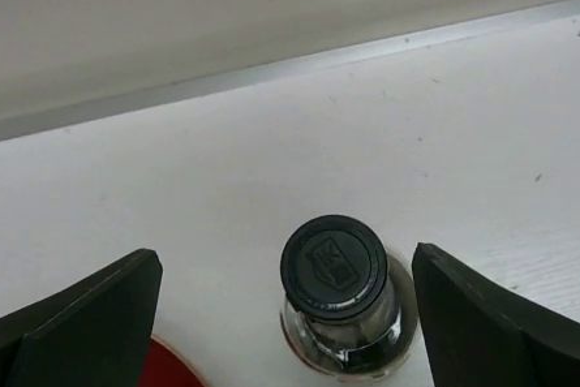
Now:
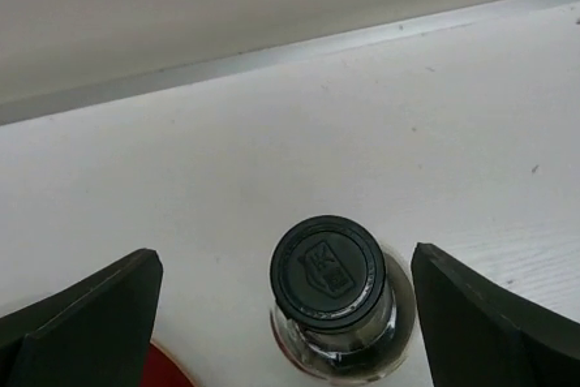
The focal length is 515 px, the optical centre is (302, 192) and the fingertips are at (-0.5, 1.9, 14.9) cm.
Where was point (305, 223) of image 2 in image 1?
[313, 222]
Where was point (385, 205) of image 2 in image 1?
[391, 212]
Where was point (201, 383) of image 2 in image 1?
[212, 385]
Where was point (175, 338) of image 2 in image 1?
[187, 341]
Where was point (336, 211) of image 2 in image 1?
[343, 212]
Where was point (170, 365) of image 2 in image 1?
[182, 368]
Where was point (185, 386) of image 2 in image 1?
out of view
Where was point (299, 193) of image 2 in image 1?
[307, 199]
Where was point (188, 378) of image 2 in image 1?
[199, 380]
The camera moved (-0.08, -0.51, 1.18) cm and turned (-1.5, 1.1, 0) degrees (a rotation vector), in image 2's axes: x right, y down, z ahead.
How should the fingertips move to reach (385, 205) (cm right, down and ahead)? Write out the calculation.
Match in image 1: (391, 212)
Lens distortion: small
Corrected for the turn = (391, 212) rotated by (1.5, -1.1, 0) degrees = (381, 198)
Disparity in y = 198 − 205 = -7 px, too small to triangulate
Depth by eye ≈ 39.8 cm
Right of the camera = (x − centre x) × depth ÷ focal length = (385 − 302) × 39.8 ÷ 515 = 6.4 cm
Down from the camera = (y − centre y) × depth ÷ focal length = (205 − 192) × 39.8 ÷ 515 = 1.0 cm
Offset = (right, down, depth) − fingertips = (6.4, 1.0, 39.8) − (-0.5, 1.9, 14.9) = (6.9, -0.9, 24.9) cm
If I closed now, would that point be between the fingertips? no
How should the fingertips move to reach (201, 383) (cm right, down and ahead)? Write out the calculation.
Match in image 1: (212, 385)
Lens distortion: small
Corrected for the turn = (212, 385) rotated by (1.5, -1.1, 0) degrees = (203, 370)
Disparity in y = 370 − 383 = -13 px
Pixels from centre = 370 − 192 = 178 px
Depth = (focal length × move down − pixels from centre × move ahead) ÷ disparity = (515 × (-0.51) − 178 × 1.18) ÷ (-13) = (-262.65 − 210.04) ÷ (-13) = -472.69 ÷ (-13) = 36.4 cm
Right of the camera = (x − centre x) × depth ÷ focal length = (201 − 302) × 36.4 ÷ 515 = -7.1 cm
Down from the camera = (y − centre y) × depth ÷ focal length = (383 − 192) × 36.4 ÷ 515 = 13.5 cm
Offset = (right, down, depth) − fingertips = (-7.1, 13.5, 36.4) − (-0.5, 1.9, 14.9) = (-6.6, 11.6, 21.5) cm
If I closed now, would that point be between the fingertips? no
